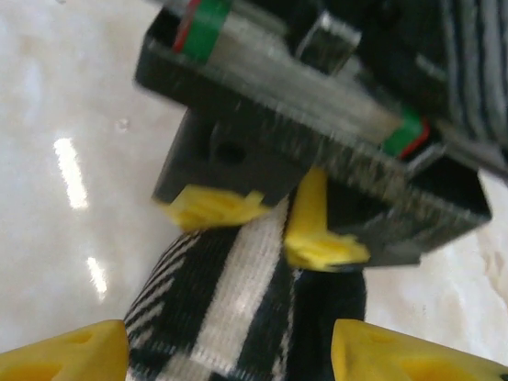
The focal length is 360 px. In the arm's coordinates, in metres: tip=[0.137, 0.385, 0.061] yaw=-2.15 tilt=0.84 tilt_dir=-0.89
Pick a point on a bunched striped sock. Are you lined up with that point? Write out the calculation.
Bunched striped sock: at (228, 341)
Where the gripper would land if it went straight down: (230, 338)
Offset right in the picture ≈ -0.001 m
Offset up in the picture ≈ -0.001 m
Picture right, in the arm's axes = (cos(yaw), sin(yaw)) = (cos(-2.15), sin(-2.15)) = (-0.547, -0.837)
Picture up, in the arm's axes = (-sin(yaw), cos(yaw)) = (0.837, -0.547)
Move = offset right × picture right + offset up × picture up = -0.001 × (-0.547, -0.837) + (-0.001) × (0.837, -0.547) = (0.000, 0.001) m
Goal = tip + move = (0.137, 0.385) + (0.000, 0.001) = (0.137, 0.386) m
Length of the move = √(0.000² + 0.001²) = 0.001 m
Lined up (within 0.02 m)? 0.001 < 0.02, so yes
